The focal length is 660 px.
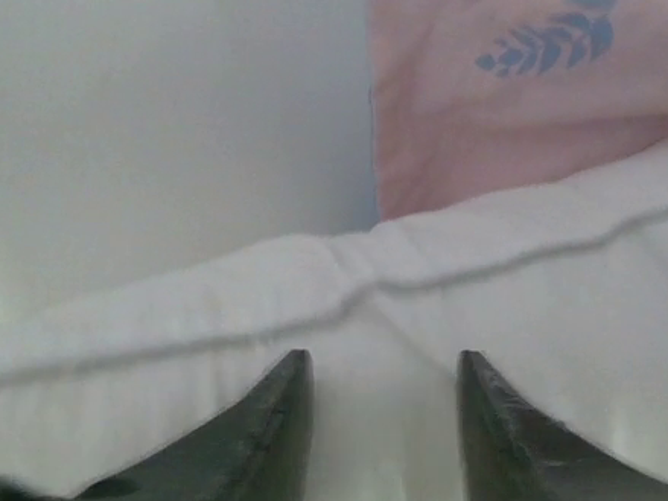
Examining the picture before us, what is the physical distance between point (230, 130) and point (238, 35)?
0.040 meters

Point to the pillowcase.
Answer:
(536, 86)

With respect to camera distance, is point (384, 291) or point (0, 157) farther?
point (0, 157)

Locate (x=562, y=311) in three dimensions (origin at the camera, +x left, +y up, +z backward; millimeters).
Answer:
(-61, -16, -166)

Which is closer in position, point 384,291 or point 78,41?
point 384,291

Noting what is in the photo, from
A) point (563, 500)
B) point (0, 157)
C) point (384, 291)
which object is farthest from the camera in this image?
point (0, 157)

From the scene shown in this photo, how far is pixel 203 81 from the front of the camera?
288 millimetres

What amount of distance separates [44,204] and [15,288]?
3.6 centimetres

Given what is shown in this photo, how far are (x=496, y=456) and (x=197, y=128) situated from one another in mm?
231

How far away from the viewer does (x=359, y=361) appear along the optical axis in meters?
0.157

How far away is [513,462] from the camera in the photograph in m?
0.080

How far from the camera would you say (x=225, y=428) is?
3.82 inches

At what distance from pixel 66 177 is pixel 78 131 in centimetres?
2.0

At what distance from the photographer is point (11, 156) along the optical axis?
10.93 inches

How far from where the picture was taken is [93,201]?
0.283 metres

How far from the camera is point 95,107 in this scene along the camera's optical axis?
0.282 meters

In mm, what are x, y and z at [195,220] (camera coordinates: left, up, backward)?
(59, 13, -291)

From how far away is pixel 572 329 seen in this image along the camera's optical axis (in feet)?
0.536
